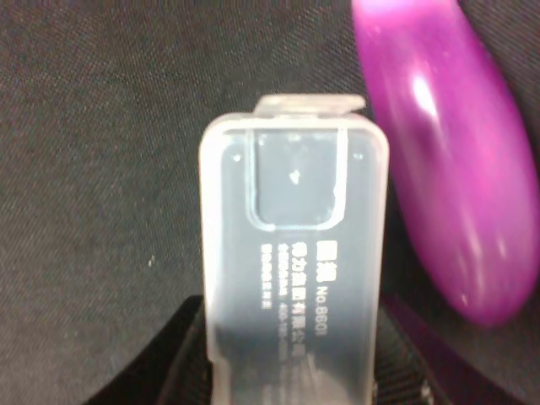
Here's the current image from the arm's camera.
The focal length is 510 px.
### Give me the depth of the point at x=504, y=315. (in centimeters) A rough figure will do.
19 cm

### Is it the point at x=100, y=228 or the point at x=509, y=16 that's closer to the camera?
the point at x=509, y=16

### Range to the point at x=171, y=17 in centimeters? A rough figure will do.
21 cm

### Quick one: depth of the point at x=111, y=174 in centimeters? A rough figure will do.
22 cm

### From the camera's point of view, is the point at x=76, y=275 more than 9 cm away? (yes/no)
yes

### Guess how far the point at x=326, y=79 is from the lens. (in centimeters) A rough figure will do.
21 cm

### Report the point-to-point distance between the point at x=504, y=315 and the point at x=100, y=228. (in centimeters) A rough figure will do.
17 cm

